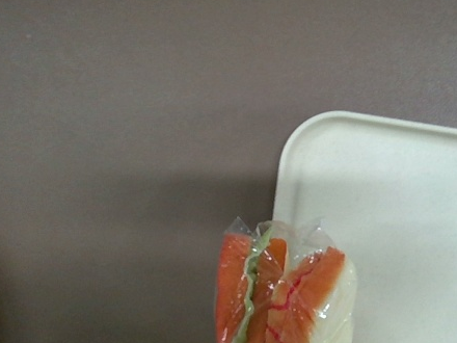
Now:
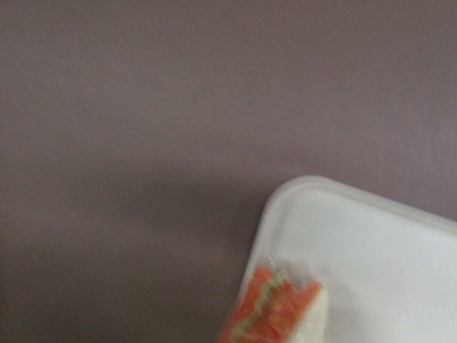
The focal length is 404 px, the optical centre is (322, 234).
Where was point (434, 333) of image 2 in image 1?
out of view
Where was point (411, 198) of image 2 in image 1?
[444, 120]
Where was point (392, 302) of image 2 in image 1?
[439, 246]
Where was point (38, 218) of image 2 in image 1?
[41, 216]
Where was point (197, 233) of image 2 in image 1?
[209, 203]
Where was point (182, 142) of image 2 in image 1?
[174, 104]
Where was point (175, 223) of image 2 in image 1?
[183, 197]
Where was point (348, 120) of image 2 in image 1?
[356, 40]
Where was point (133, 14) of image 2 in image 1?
out of view
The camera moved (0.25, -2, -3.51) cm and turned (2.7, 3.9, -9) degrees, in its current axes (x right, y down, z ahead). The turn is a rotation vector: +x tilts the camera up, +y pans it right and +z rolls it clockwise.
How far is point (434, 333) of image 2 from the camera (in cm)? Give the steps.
Match in image 1: out of view, so can't triangulate
Estimated depth ≈ 29.0 cm
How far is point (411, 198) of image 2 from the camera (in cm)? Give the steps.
Match in image 1: (444, 120)
Lens distortion: small
Corrected for the turn = (444, 120) rotated by (-2.7, -3.9, 9) degrees = (428, 160)
Parallax in y = 160 - 198 = -38 px
Pixels from centre = 160 - 234 = -74 px
Depth = (focal length * move down - pixels from centre * move ahead) / parallax = (404 * (-2) - (-74) * (-3.51)) / (-38) = (-808 - 259.74) / (-38) = -1067.74 / (-38) = 28.1 cm
